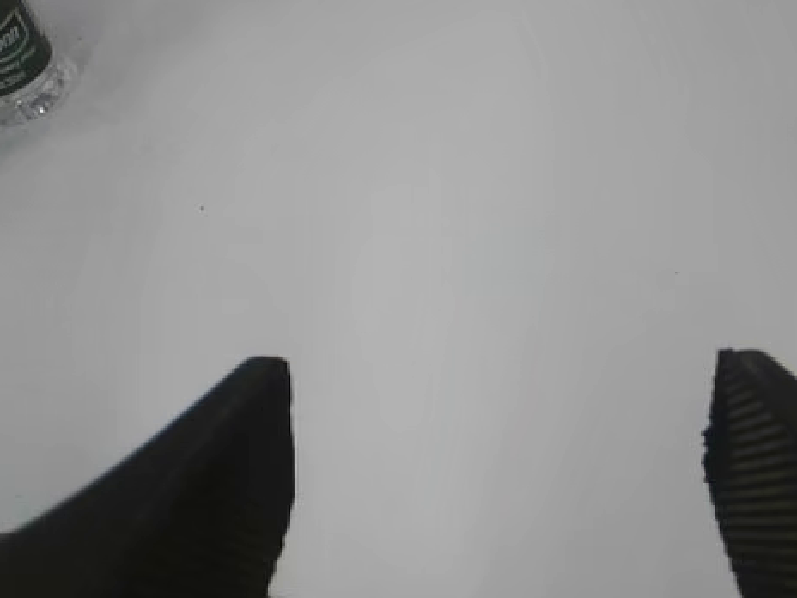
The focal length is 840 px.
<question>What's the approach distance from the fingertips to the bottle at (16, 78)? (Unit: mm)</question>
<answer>348 mm</answer>
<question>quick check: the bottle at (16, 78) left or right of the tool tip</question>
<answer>left</answer>
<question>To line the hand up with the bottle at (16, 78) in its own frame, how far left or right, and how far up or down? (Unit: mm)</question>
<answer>left 250 mm, down 34 mm</answer>
